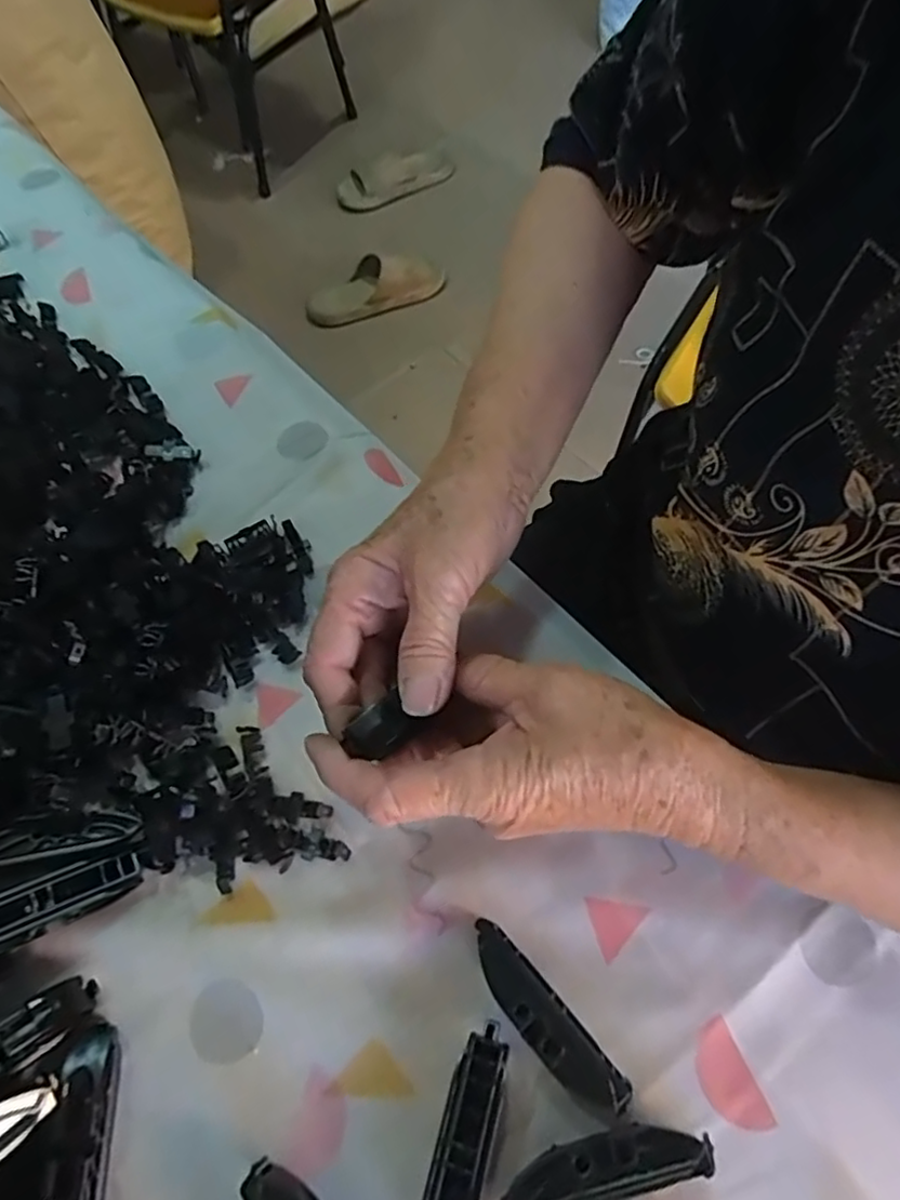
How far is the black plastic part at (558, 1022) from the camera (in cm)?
27.2
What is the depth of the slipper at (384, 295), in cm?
134.0
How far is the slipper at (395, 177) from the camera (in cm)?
149.6
